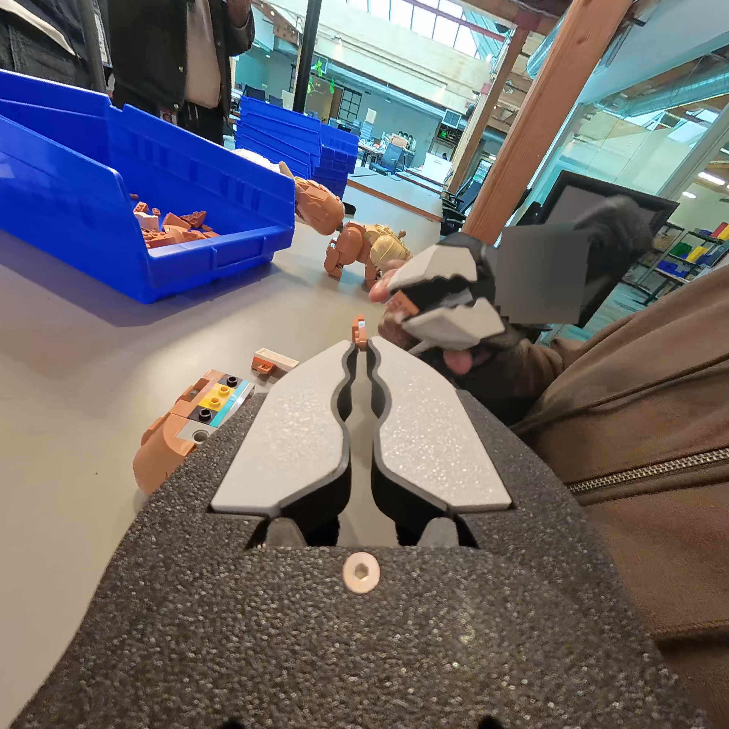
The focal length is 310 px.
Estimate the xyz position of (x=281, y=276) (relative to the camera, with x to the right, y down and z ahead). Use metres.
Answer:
(-0.105, -0.111, 0.388)

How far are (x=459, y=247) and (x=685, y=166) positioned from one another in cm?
321.9

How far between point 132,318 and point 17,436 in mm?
117

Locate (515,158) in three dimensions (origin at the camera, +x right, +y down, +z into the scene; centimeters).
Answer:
(70.5, -96.2, 142.8)

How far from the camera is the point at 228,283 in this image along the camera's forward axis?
1.095 feet

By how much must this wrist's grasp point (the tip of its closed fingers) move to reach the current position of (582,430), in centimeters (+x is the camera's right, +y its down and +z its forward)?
(16.0, 5.8, 7.9)

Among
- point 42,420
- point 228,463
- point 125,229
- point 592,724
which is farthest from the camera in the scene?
point 125,229

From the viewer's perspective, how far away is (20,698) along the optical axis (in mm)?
97

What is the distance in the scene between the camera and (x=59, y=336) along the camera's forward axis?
0.682 ft

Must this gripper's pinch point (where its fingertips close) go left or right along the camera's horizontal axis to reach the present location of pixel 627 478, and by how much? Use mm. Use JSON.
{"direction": "right", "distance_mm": 152}

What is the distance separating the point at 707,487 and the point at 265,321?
0.322 metres

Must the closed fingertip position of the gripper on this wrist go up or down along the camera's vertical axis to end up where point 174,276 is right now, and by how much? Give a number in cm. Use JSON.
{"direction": "up", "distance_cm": 6.3}

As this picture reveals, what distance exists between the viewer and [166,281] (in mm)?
246

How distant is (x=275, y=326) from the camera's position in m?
0.300

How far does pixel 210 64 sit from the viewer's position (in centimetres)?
109.3

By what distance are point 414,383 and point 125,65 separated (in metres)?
1.547

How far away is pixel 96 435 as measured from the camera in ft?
0.545

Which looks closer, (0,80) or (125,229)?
(125,229)

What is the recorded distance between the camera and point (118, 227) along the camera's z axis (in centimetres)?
21.6

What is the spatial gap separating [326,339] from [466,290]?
14.3cm

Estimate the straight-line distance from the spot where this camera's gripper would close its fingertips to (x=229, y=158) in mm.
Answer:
370

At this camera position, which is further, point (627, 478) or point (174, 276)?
point (174, 276)

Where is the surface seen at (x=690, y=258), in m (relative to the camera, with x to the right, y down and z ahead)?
(4.223, -1.368, 3.958)

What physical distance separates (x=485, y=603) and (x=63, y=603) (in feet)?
0.518

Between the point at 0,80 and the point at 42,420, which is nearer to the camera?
the point at 42,420

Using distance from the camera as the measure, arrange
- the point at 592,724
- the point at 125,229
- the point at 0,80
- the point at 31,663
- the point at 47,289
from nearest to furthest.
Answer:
the point at 592,724 → the point at 31,663 → the point at 125,229 → the point at 47,289 → the point at 0,80

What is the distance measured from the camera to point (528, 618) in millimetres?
45
